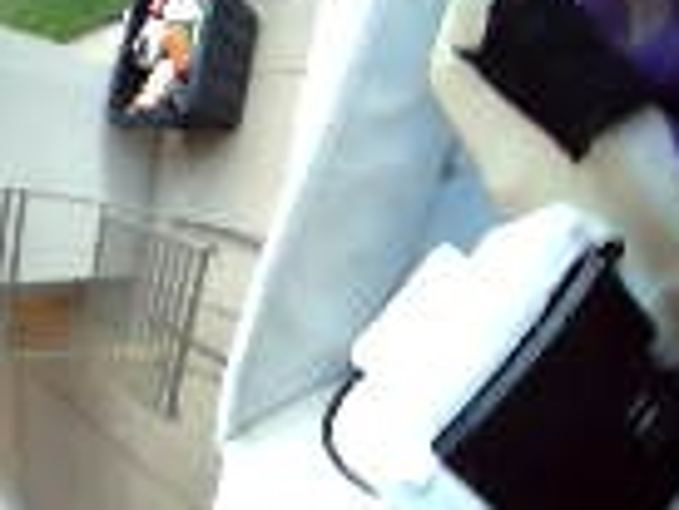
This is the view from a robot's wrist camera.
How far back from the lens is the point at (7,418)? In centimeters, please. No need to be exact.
197cm

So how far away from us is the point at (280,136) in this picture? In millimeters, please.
1200mm

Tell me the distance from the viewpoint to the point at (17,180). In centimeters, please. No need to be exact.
86cm

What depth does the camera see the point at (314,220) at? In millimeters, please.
143mm

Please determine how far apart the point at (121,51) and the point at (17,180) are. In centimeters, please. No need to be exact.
55cm

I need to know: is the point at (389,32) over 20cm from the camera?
nope

